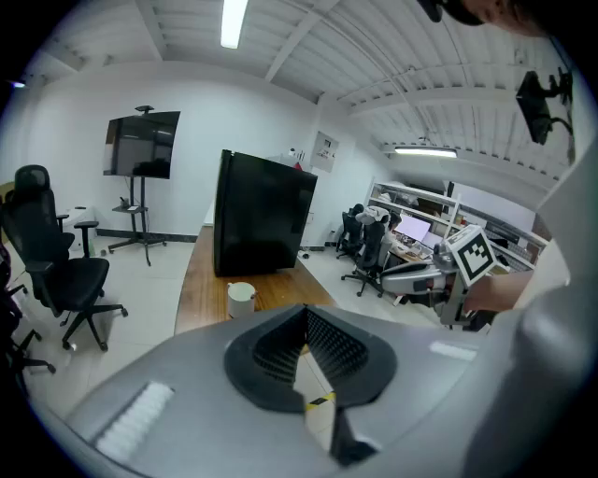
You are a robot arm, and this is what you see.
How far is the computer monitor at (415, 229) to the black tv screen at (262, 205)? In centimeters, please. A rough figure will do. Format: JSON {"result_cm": 264}
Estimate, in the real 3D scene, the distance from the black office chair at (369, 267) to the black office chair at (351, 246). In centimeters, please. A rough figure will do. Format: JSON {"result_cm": 93}
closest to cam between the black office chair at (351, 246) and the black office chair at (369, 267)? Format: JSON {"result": "black office chair at (369, 267)"}
